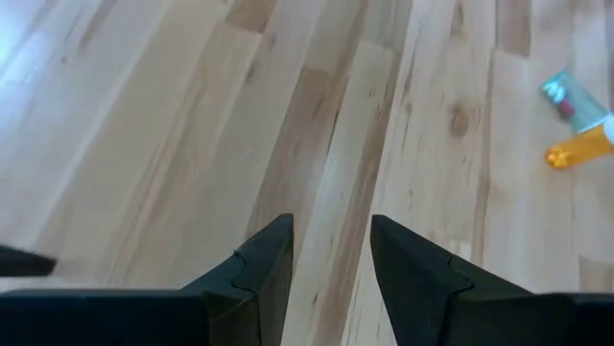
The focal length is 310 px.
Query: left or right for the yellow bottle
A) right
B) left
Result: A
